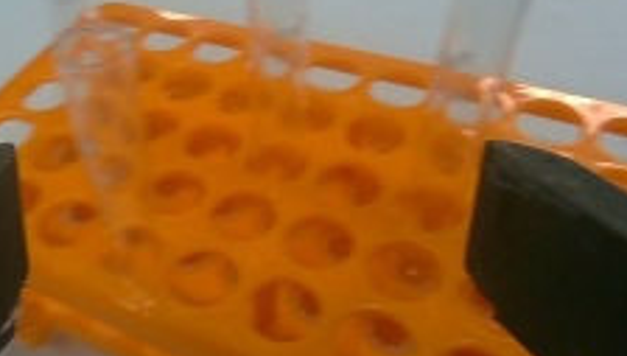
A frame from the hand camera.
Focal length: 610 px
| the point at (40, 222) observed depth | 16.5 cm |
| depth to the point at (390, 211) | 17.0 cm |
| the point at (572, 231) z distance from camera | 8.4 cm |
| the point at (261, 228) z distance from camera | 16.8 cm |
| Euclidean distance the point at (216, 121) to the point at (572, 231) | 13.0 cm |
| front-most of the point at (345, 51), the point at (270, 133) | the point at (270, 133) |
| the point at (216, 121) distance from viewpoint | 19.4 cm |
